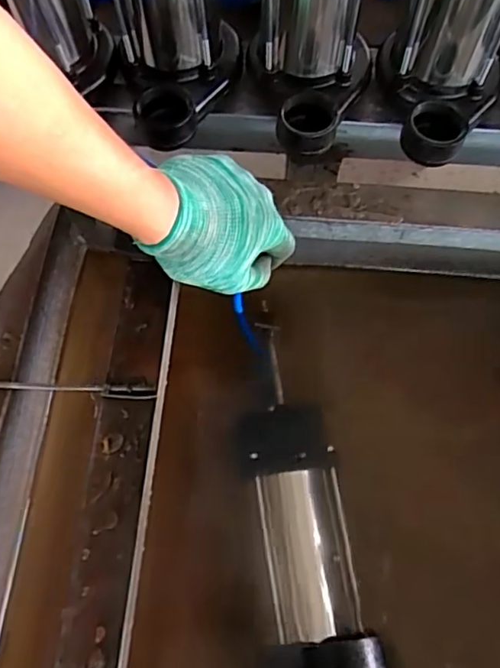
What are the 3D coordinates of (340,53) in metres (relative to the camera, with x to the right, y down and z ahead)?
(0.085, -0.264, 0.507)

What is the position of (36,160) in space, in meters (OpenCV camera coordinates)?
(-0.114, -0.093, 0.298)

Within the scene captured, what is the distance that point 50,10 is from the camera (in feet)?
1.604

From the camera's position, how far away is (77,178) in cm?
32.1

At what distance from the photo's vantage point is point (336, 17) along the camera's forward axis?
19.27 inches

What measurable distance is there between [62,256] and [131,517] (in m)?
0.240

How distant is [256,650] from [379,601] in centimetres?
15.2

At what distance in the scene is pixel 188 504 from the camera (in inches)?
23.05

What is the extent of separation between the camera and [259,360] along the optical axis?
61.0 centimetres

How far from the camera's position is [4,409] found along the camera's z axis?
17.47 inches

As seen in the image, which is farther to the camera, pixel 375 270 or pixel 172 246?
pixel 375 270

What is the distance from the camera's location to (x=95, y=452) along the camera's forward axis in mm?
435

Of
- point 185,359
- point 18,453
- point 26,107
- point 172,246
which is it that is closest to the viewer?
point 26,107

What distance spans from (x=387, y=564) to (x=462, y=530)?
0.266 ft

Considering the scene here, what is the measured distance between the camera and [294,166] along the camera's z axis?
61.7cm

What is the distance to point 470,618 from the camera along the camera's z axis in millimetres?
568

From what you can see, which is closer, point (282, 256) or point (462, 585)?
point (282, 256)

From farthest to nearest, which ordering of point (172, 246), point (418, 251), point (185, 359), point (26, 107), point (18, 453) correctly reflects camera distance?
point (185, 359)
point (418, 251)
point (18, 453)
point (172, 246)
point (26, 107)

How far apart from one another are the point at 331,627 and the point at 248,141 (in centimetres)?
44.8

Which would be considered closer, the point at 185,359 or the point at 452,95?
the point at 452,95

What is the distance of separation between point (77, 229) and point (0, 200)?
1.012 metres

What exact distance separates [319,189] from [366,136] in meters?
0.094

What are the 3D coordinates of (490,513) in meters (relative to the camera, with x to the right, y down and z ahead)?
(0.234, 0.171, 0.580)
